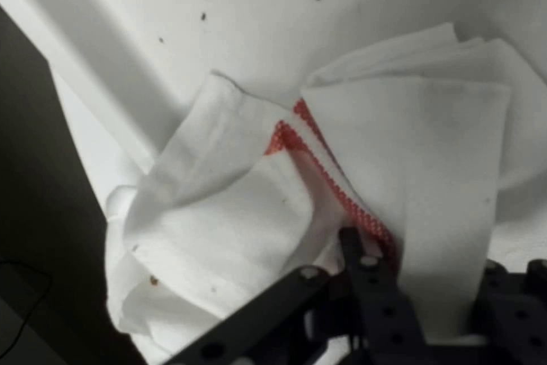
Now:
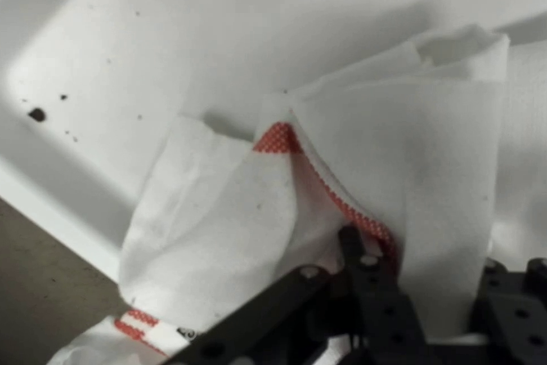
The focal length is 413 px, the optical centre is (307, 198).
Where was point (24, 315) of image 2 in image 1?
[26, 104]
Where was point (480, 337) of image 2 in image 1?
on the gripper
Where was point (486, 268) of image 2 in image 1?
on the gripper
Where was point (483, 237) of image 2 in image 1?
moved
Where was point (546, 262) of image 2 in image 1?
on the gripper
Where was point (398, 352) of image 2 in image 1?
on the gripper
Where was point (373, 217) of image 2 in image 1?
moved
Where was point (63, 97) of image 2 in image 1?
out of view
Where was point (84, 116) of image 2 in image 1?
out of view
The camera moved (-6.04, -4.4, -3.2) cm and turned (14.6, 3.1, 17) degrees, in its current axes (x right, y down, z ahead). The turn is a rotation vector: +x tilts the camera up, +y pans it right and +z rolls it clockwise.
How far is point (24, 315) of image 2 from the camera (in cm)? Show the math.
In image 1: (26, 104)
Lens distortion: small
Corrected for the turn = (26, 104) rotated by (-14.6, -3.1, -17) degrees = (-8, 300)
Shift in x = -8 - 24 = -32 px
Pixels from centre = -8 - 307 = -315 px
Depth = (focal length · move right - pixels from centre · move ahead) / shift = (413 · (-6.04) - (-315) · (-3.2)) / (-32) = (-2494.52 - 1008) / (-32) = -3502.52 / (-32) = 109.5 cm
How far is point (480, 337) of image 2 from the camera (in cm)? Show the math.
In image 1: it moves with the camera, so can't triangulate
Depth ≈ 10.0 cm
